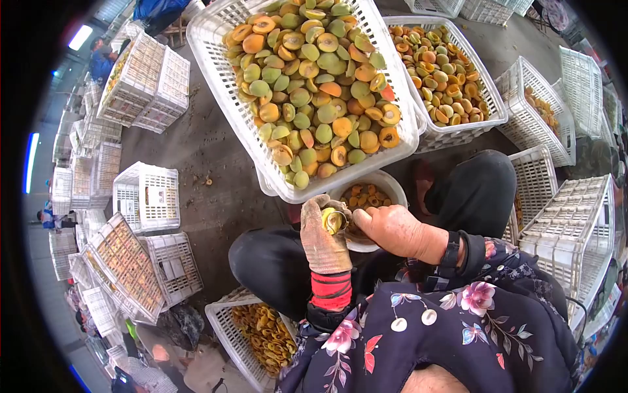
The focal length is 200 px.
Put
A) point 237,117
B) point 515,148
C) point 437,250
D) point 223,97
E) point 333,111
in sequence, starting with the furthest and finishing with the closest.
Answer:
point 515,148
point 333,111
point 237,117
point 223,97
point 437,250

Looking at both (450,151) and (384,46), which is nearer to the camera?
(384,46)

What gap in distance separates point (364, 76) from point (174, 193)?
1118mm

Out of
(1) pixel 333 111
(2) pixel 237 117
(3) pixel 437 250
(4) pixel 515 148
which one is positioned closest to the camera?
(3) pixel 437 250

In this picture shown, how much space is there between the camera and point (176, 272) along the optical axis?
725 mm

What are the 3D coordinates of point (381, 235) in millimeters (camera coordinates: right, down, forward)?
(77, 52, 313)

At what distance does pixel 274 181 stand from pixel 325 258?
0.741 feet

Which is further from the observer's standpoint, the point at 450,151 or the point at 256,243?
the point at 450,151

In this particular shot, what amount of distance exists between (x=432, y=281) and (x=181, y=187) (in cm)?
120.6

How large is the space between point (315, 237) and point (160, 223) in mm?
961

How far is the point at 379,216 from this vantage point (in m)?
0.32

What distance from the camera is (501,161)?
0.28m

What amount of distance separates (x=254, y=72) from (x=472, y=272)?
1.863 ft

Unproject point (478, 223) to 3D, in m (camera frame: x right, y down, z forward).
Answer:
(0.288, 0.040, 0.321)

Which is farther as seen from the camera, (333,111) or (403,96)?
(333,111)

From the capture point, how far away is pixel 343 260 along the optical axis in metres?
0.32

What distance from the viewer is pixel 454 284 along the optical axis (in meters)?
0.27

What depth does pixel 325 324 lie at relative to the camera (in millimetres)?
299

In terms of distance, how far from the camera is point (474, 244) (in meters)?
0.26

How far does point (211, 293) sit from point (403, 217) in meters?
1.07

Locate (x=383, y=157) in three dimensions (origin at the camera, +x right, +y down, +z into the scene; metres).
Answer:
(0.121, -0.108, 0.460)

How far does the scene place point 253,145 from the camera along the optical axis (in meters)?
0.39

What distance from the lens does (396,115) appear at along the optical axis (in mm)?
420
